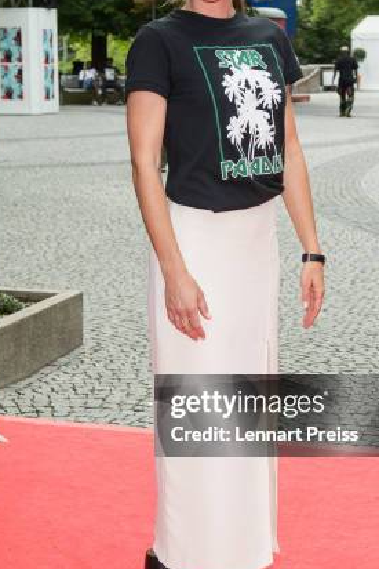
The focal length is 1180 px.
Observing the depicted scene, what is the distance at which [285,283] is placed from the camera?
8.52 m

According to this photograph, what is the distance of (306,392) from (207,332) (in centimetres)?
301

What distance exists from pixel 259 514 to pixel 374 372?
3.20 metres

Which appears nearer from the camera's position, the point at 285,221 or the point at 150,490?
the point at 150,490

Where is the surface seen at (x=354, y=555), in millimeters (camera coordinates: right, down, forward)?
(528, 864, 3774)

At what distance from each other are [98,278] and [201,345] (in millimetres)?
5737

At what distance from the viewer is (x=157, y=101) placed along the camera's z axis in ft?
9.30

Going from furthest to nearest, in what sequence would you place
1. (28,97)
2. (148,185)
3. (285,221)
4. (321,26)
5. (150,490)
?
1. (321,26)
2. (28,97)
3. (285,221)
4. (150,490)
5. (148,185)

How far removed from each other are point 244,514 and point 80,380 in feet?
10.1

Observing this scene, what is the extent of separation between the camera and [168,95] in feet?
9.41

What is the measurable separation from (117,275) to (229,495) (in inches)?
231

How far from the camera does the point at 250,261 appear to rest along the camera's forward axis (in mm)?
2981

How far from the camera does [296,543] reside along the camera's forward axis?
388 centimetres

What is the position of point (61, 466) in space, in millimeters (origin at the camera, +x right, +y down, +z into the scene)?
(-501, 709, 4657)

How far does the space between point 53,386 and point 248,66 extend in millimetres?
3279

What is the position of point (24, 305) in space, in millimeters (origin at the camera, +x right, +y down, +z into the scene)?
(-909, 117, 6538)

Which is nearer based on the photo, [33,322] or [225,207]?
[225,207]

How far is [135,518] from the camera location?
410 cm

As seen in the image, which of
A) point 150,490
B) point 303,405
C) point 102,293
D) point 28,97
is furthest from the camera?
point 28,97

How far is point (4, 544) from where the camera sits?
3.87 m

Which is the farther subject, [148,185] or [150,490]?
[150,490]

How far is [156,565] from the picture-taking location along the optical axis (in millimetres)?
3142

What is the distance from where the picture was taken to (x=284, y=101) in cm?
303
